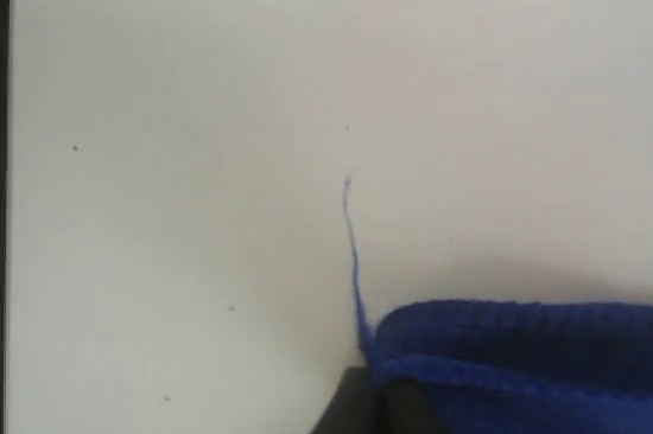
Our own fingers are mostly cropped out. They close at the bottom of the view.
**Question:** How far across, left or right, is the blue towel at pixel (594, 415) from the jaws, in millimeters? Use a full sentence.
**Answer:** Relative to the jaws, the side-to-side position of the blue towel at pixel (594, 415) is 48 millimeters to the right.

